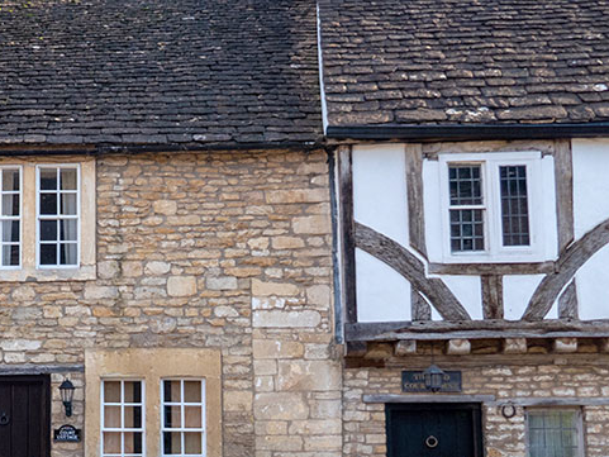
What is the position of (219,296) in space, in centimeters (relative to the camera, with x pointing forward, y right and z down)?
(1264, -95, 75)

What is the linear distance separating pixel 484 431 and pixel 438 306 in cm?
142

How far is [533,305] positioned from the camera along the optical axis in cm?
1258

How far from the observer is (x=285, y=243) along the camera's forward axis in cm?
1270

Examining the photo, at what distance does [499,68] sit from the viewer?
13514mm

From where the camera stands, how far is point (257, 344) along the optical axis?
12555 millimetres

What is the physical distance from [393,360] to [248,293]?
1.70 meters

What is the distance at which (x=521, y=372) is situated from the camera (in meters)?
12.8

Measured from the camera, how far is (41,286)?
494 inches

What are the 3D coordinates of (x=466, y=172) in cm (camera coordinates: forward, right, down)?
(1295, 175, -63)

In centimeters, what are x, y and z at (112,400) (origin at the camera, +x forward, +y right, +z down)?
(1260, -215, 192)

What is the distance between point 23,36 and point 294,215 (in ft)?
16.4

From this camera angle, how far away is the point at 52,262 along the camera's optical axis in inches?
504

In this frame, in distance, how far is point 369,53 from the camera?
13.7 meters

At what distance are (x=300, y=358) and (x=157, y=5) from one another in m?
6.06

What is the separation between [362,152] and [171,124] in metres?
2.20

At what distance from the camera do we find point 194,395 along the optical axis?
12.6 meters

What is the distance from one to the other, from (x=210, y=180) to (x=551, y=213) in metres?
3.68
